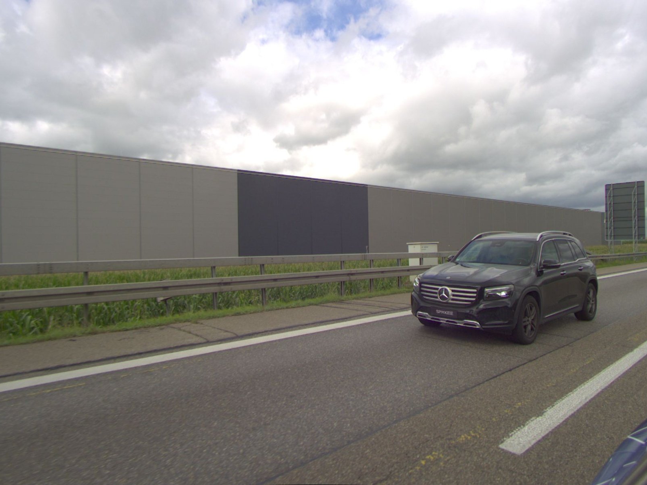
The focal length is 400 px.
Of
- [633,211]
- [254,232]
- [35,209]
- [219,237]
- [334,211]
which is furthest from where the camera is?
[334,211]

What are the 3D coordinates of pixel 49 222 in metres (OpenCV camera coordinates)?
(-32.59, -2.27, 47.21)

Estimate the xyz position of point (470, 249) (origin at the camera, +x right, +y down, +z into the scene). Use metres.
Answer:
(2.85, 0.13, 7.86)

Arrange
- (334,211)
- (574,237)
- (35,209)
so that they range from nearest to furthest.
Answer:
(574,237), (35,209), (334,211)

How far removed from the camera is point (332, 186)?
250 feet

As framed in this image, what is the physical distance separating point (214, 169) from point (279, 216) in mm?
13284

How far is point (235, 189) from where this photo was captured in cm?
6283

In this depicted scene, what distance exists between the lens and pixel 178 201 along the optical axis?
57088 millimetres

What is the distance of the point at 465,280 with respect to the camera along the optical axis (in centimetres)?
624

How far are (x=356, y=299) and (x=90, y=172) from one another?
50.7m

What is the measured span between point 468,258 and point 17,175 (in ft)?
177

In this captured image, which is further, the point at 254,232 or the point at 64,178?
the point at 254,232

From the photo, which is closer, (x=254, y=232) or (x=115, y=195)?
(x=115, y=195)

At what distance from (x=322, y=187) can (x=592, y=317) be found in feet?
223

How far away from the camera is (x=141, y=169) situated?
53.9m

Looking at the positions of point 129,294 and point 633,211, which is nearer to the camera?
point 129,294

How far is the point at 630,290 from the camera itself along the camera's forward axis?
12.0 meters

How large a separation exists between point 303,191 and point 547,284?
218 feet

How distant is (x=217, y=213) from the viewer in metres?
60.9

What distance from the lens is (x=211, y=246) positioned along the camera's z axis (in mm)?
60259

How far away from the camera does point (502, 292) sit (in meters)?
5.93

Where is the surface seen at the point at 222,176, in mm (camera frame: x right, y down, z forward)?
(-15600, -9845, 61565)

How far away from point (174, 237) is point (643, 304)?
55.3 metres
